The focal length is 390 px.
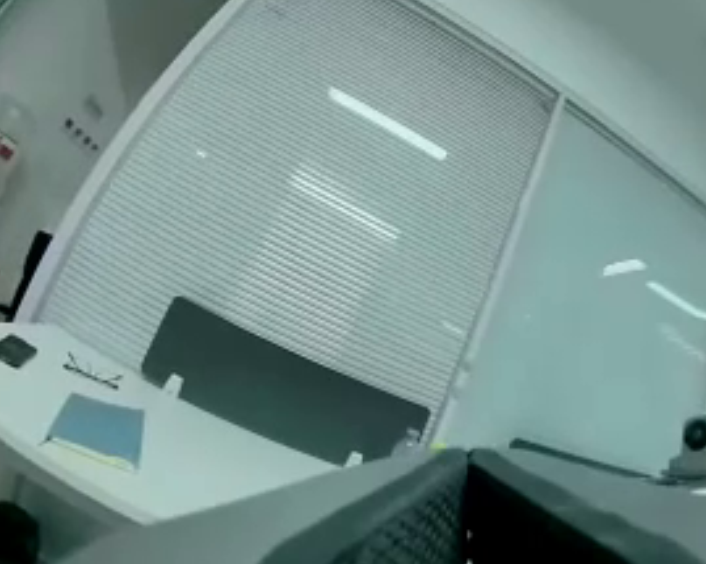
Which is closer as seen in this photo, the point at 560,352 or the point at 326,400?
the point at 326,400

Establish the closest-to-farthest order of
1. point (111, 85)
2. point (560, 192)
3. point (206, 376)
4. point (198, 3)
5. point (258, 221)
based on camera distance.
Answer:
point (206, 376), point (258, 221), point (560, 192), point (111, 85), point (198, 3)

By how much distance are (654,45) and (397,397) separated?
2.248 metres

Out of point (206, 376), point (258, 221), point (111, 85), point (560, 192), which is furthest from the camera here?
point (111, 85)

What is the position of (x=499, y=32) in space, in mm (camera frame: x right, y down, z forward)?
(564, -1044, 1376)

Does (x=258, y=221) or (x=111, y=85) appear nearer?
(x=258, y=221)

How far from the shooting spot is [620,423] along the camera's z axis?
127.0 cm

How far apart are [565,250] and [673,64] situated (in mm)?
1488

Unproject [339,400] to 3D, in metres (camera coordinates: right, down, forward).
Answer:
(-0.043, 0.330, 1.117)

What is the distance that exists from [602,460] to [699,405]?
63.6 centimetres

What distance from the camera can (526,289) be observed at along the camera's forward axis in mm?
1273

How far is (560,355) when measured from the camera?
126.5 centimetres

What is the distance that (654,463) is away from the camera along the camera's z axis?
1267 mm

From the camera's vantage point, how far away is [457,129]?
131.0 centimetres

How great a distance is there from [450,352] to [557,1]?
5.662 ft

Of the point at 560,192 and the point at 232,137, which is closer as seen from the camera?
the point at 232,137

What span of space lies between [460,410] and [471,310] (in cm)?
32.2

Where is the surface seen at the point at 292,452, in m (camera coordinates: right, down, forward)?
(-0.173, 0.454, 1.056)

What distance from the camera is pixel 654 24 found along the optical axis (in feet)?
5.046

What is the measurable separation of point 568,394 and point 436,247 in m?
0.717

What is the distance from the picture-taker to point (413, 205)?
4.126 feet

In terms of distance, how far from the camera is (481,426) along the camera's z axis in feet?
3.926

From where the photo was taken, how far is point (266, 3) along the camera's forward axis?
1275 mm
